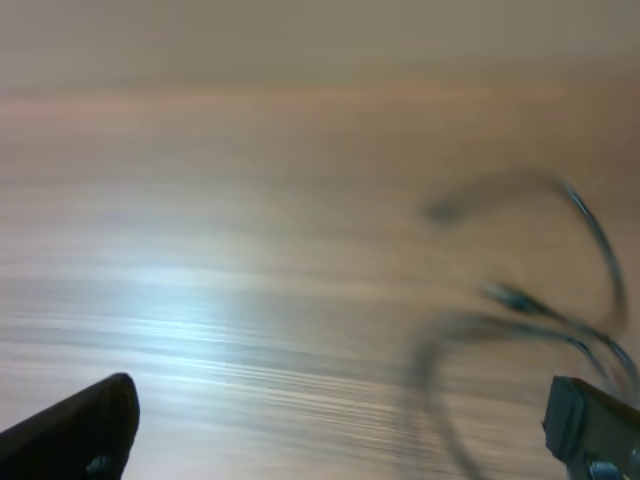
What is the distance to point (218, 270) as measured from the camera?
1.127ft

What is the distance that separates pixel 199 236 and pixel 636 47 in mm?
348

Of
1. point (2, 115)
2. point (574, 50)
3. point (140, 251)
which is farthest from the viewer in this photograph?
point (2, 115)

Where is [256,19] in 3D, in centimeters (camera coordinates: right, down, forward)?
(-4.5, -15.8, 31.2)

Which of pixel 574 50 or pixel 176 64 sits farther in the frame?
pixel 176 64

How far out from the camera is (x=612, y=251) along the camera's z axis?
0.269m

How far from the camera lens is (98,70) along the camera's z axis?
39.9 centimetres

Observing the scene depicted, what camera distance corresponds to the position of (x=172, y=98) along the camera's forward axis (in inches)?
16.38

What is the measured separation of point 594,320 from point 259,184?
0.261m

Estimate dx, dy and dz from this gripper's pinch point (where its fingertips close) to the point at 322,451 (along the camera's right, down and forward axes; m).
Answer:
(-0.005, 0.102, 0.184)

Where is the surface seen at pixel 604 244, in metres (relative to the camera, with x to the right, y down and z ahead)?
(0.188, 0.003, 0.272)

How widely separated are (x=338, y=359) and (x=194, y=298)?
0.407ft

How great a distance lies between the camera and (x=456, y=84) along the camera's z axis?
341 millimetres

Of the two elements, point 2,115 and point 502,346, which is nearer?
point 502,346

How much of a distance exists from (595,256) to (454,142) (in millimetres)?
128

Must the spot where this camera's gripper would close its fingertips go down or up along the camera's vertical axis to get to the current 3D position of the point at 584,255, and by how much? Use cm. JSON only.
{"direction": "up", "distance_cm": 2.4}

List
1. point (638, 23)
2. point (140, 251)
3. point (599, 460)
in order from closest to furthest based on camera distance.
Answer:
point (599, 460) < point (638, 23) < point (140, 251)

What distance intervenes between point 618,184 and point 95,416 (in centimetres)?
32.5

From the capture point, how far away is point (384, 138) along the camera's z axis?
34.3cm

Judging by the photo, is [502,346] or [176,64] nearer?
[502,346]

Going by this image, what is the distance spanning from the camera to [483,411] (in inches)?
10.26

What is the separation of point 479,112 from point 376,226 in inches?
4.76

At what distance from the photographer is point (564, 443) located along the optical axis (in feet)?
0.289

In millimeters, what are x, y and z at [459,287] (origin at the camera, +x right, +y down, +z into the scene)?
(95, 32, 289)

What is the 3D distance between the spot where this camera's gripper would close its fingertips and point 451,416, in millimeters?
201

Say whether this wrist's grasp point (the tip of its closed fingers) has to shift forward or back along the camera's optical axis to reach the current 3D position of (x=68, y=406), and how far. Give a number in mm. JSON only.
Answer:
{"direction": "back", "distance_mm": 17}

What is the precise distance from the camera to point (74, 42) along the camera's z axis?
36.8 cm
